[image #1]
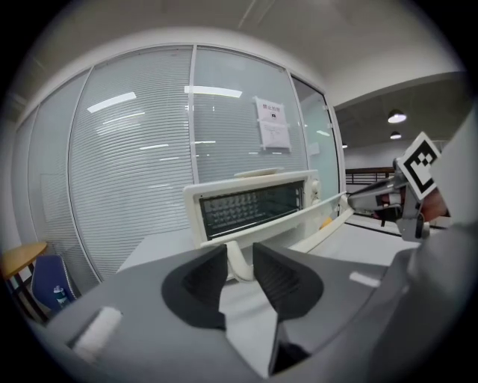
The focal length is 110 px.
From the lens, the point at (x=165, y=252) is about 39 centimeters away.
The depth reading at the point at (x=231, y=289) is 23 centimeters.
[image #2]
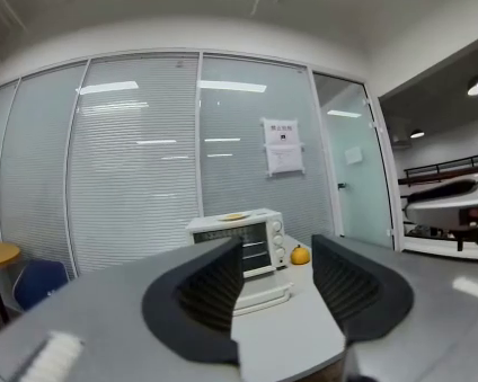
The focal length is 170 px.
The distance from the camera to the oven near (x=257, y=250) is 78 centimeters.
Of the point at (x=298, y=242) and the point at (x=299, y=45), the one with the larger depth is the point at (x=299, y=45).
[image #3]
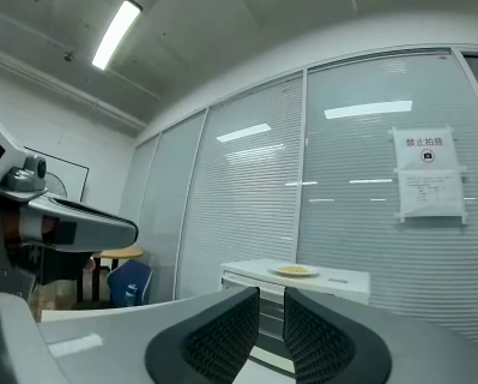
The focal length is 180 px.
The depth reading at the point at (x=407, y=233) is 57 centimeters.
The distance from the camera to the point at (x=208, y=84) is 208 centimeters.
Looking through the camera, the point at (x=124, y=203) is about 291 centimeters away.
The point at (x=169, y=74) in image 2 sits 118 centimeters from the camera.
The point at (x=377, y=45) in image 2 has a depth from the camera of 123 centimeters.
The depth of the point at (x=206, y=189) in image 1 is 21 centimeters.
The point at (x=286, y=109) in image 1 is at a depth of 92 centimeters.
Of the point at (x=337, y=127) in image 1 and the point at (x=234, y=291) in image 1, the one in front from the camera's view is the point at (x=234, y=291) in image 1.
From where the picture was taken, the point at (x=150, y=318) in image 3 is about 7 centimeters away.
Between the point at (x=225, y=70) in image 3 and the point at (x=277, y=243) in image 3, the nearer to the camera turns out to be the point at (x=277, y=243) in image 3.
